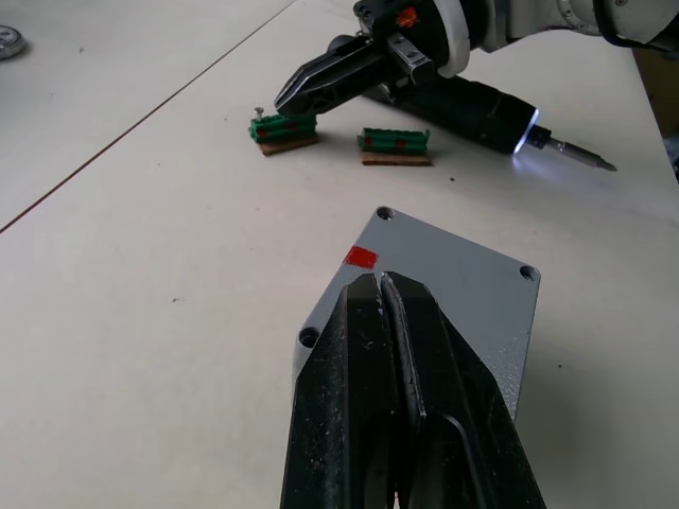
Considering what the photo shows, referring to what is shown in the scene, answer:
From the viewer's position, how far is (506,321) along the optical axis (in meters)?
0.144

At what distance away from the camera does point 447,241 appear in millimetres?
164

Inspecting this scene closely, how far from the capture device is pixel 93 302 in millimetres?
198

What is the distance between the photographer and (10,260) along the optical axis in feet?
0.682

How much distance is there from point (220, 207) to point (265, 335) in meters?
0.090

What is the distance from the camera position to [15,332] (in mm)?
184

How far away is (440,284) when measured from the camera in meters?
0.150

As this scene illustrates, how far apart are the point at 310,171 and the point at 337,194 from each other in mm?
27

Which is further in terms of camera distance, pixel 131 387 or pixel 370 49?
pixel 370 49

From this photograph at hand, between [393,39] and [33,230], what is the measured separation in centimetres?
23.0

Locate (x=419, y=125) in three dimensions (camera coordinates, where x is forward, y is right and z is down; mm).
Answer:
(324, 62, -100)

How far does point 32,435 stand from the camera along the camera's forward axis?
0.159 m

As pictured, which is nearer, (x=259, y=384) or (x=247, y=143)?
(x=259, y=384)

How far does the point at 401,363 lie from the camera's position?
0.216 ft

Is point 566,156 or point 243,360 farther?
point 566,156

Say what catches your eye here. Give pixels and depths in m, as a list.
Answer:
- lid (446, 291): 0.149 m

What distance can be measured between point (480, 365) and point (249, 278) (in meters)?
0.166

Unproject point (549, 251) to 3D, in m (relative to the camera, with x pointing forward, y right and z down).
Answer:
(0.257, 0.129, -0.001)
